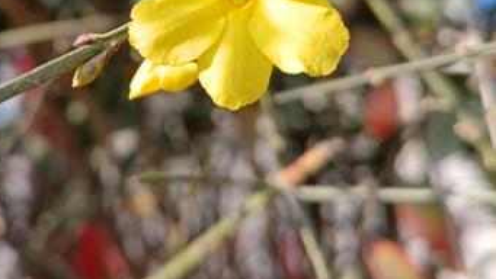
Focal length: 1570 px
<question>What's the minimum gripper opening that fits around the yellow petal at (234, 66)?</question>
<answer>8 mm</answer>
